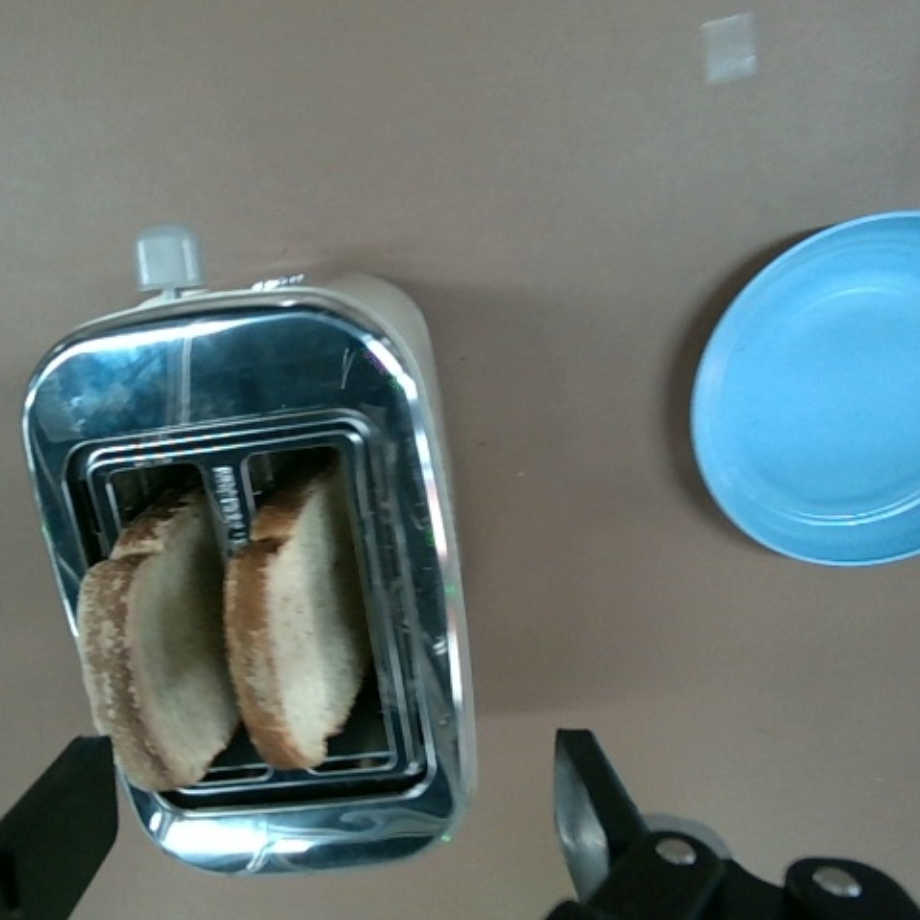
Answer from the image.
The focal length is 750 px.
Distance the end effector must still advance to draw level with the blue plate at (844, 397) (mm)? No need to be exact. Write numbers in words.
two hundred sixty-six millimetres
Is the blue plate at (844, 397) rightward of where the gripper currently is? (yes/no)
yes
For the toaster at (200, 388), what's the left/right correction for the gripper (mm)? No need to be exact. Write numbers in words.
left: fifty-six millimetres
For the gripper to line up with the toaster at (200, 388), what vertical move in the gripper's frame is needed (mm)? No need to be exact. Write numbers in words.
up: eighty-one millimetres
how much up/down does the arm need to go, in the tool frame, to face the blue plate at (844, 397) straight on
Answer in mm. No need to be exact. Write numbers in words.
up: seventy-nine millimetres
